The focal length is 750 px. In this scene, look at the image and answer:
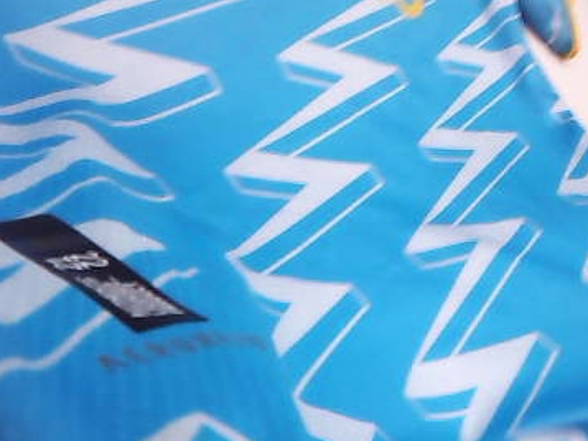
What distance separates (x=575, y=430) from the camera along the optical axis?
290 millimetres

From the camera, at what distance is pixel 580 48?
65.2cm

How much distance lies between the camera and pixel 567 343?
12.76 inches

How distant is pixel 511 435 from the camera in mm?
274
